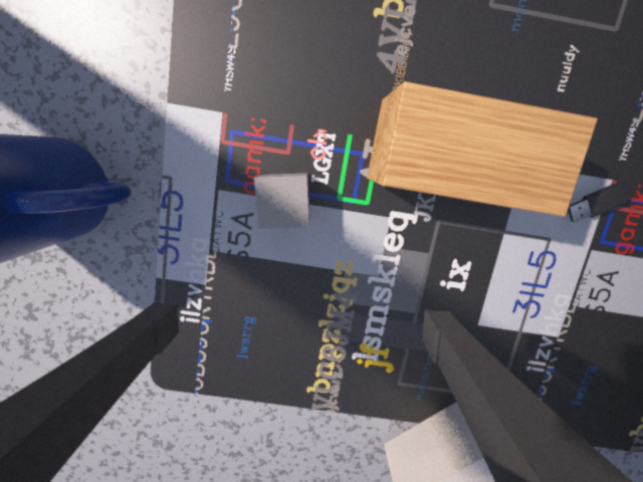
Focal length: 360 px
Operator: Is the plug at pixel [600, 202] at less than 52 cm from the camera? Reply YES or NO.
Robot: YES
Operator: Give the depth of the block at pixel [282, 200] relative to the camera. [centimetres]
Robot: 21.7 cm
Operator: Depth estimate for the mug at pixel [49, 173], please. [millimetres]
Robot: 195 mm
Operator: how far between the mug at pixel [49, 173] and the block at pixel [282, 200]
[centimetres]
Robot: 12.6 cm
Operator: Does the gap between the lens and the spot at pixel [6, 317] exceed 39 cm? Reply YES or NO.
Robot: NO
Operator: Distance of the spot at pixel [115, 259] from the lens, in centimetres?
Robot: 25.8 cm
